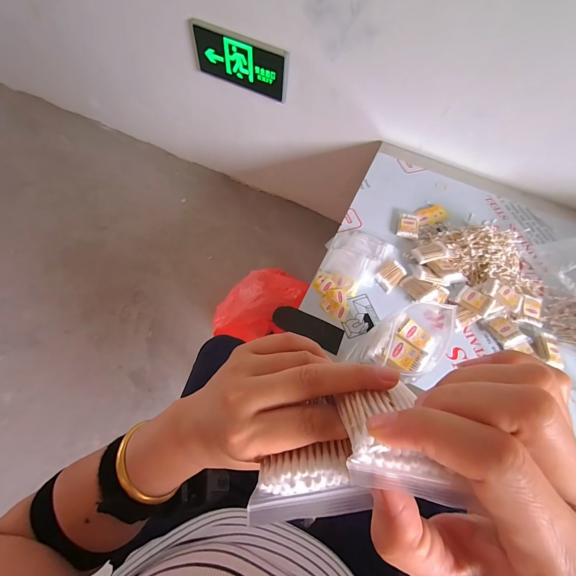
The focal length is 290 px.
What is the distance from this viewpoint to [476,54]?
74.5 cm

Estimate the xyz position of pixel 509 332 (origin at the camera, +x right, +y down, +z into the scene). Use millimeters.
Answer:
(502, 101, 661)

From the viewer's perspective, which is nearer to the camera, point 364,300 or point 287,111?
point 364,300

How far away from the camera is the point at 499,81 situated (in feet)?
2.53

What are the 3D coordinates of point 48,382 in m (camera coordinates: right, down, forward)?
(-0.820, 0.326, 1.000)

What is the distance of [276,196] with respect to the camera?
1465 mm

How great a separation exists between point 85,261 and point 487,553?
1.44 m

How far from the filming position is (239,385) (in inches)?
6.89

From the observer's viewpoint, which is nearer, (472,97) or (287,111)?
(472,97)

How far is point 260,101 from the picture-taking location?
1.18 metres

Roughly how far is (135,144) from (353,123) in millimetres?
1273

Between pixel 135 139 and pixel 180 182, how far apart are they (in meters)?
0.49

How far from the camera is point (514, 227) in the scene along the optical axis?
2.814ft

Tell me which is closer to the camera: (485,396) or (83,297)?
(485,396)

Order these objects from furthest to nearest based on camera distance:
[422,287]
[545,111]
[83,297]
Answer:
1. [83,297]
2. [545,111]
3. [422,287]

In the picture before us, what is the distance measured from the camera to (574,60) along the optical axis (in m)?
0.69

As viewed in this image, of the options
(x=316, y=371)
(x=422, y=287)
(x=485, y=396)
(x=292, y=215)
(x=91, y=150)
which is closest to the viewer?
(x=485, y=396)

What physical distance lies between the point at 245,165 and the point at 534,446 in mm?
1508

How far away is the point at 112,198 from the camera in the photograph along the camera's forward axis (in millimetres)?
1383

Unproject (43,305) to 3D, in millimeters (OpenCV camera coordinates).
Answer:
(-919, 67, 1098)

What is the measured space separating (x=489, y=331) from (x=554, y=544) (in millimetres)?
709

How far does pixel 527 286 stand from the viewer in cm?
73.9

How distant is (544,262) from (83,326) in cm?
149.1
